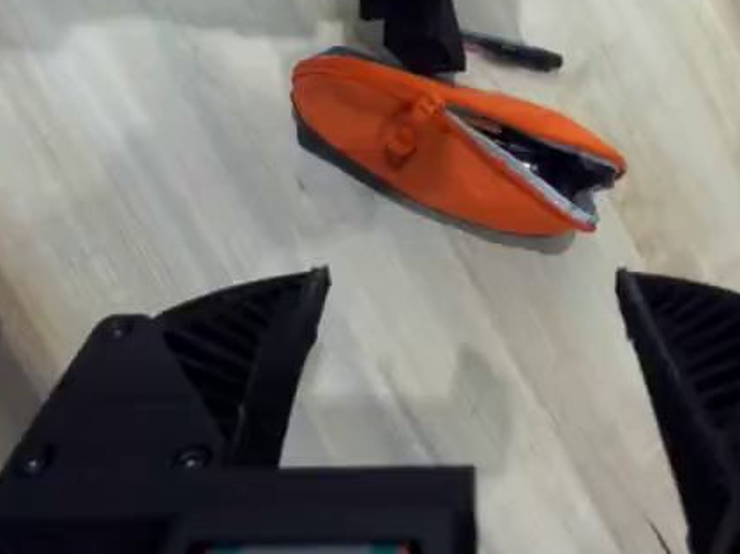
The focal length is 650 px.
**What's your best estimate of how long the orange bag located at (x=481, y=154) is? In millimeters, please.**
210 mm.

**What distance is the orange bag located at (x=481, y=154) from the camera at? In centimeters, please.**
41.2 cm.

